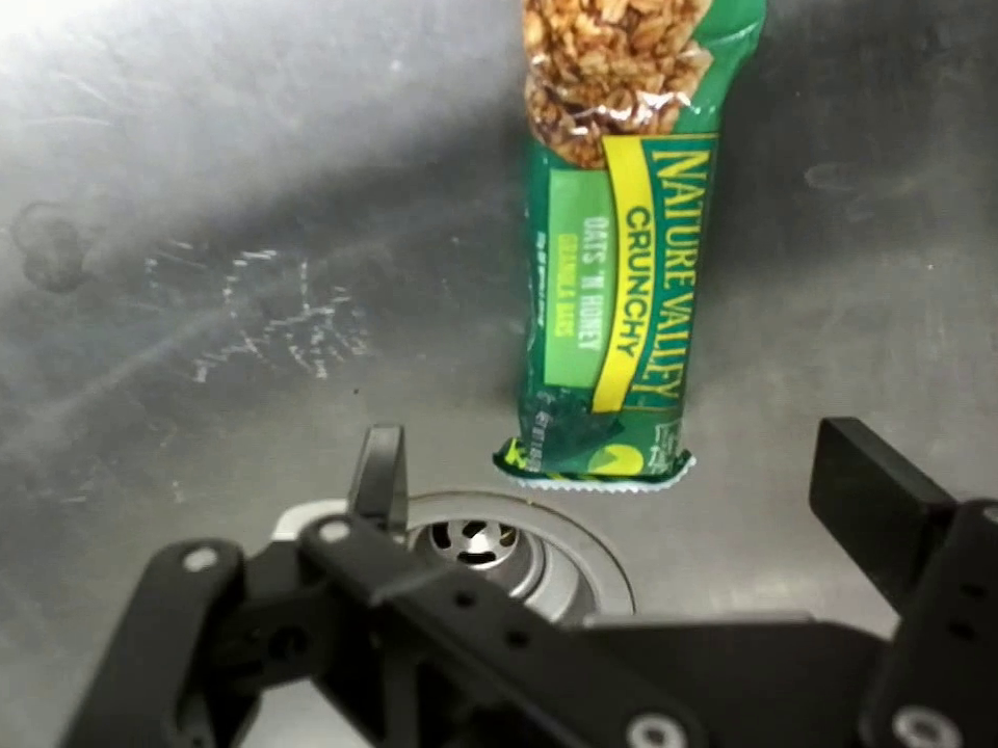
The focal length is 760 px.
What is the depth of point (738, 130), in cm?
18.0
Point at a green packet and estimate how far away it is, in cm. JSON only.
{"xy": [619, 169], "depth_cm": 16.2}
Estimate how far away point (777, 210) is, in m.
0.189
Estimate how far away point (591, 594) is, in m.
0.263
